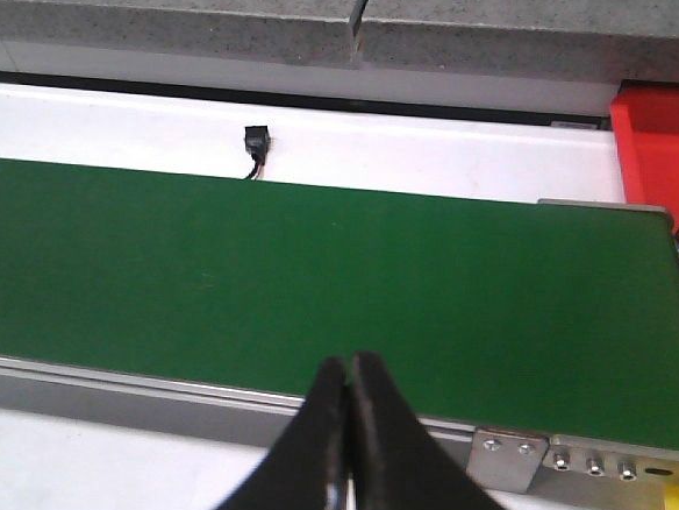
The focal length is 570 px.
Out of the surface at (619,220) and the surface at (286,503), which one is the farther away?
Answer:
Of the surface at (619,220) and the surface at (286,503), the one sitting further away is the surface at (619,220).
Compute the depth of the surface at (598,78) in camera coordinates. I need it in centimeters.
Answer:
From where the picture was taken, the surface at (598,78) is about 45.8 cm away.
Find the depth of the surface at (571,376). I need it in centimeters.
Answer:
The z-distance from the camera to the surface at (571,376) is 27.9 cm.
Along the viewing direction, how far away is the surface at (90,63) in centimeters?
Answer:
Seen from the camera, the surface at (90,63) lies at a depth of 56.8 cm.
